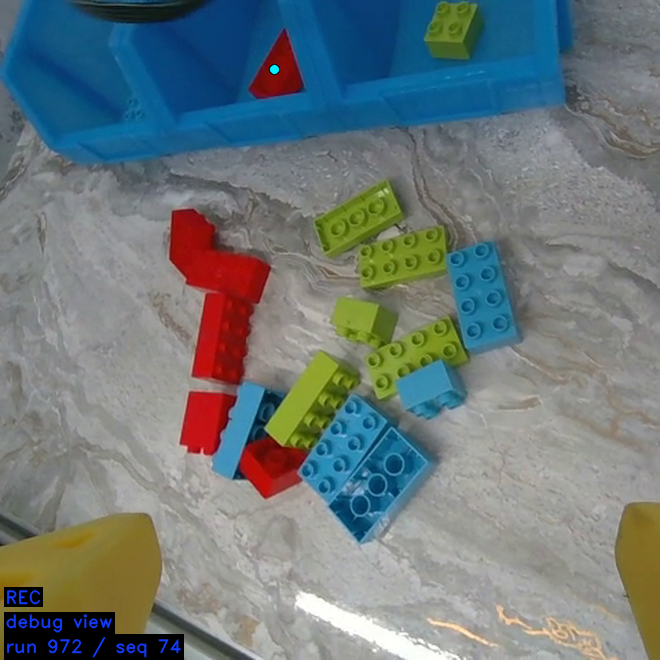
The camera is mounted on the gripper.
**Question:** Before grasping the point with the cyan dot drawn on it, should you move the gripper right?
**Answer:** no

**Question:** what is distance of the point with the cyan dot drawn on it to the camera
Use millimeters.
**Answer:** 443 mm

